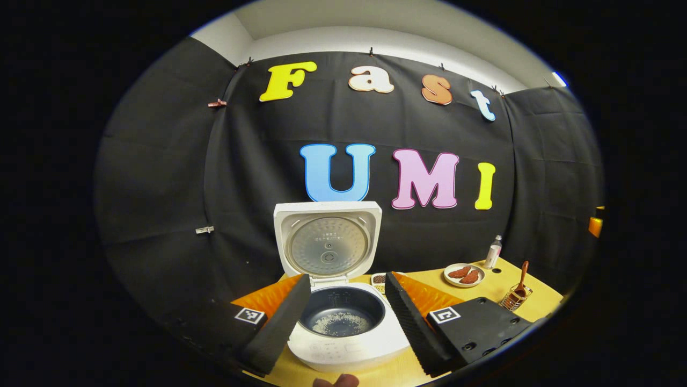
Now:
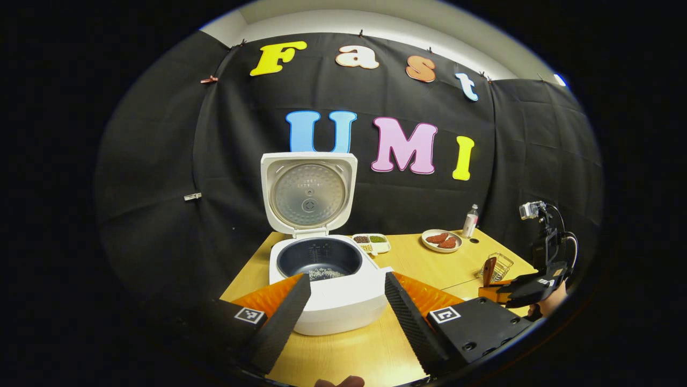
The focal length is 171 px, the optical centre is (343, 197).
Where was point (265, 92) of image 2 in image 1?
[277, 121]
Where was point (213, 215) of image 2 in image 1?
[227, 249]
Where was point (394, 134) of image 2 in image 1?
[415, 168]
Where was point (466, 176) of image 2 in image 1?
[488, 205]
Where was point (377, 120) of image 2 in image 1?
[396, 153]
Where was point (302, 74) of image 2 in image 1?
[314, 101]
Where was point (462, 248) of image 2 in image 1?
[485, 281]
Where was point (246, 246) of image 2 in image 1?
[259, 279]
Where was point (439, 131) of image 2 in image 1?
[460, 160]
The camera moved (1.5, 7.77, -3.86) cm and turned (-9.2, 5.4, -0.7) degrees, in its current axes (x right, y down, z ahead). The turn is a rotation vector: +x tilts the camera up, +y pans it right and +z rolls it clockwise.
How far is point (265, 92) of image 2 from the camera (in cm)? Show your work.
Same point in image 1: (277, 121)
Lens distortion: too large to triangulate
Estimated depth ≈ 63.0 cm
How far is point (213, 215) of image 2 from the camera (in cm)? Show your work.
Same point in image 1: (227, 249)
Lens distortion: too large to triangulate
Estimated depth ≈ 74.6 cm
